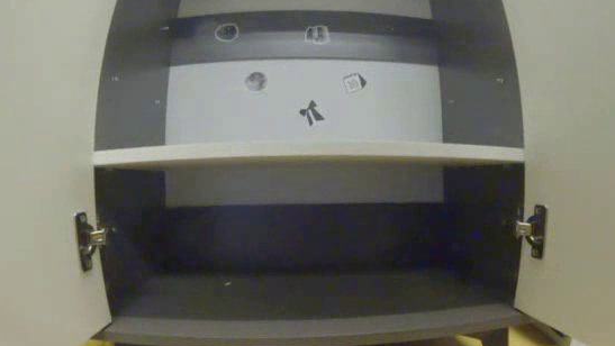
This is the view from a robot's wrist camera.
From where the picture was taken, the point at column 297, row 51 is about 63.7 centimeters away.
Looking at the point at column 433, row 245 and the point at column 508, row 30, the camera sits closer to the point at column 508, row 30.
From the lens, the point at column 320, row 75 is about 63.8 centimeters away.
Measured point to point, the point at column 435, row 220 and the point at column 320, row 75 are 36.6 centimeters apart.
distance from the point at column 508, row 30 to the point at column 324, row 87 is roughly 34.4 centimeters
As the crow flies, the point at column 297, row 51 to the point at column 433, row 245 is 48.0 centimeters.
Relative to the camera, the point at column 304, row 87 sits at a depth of 63.7 centimeters.
